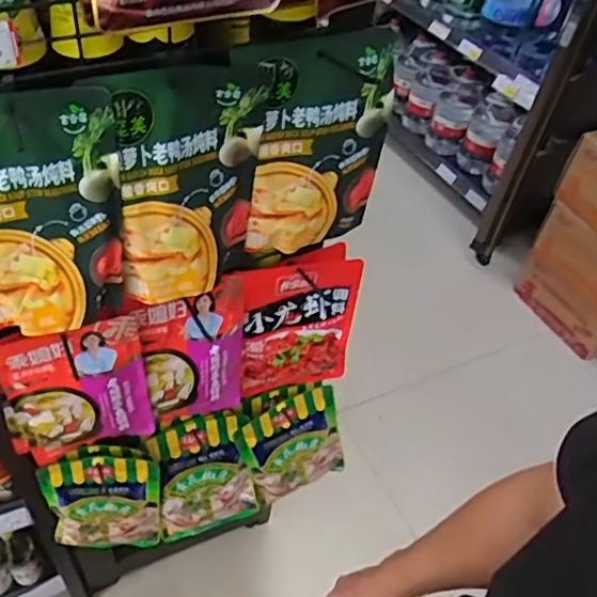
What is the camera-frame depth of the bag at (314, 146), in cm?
66.4
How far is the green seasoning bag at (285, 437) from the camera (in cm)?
104.7
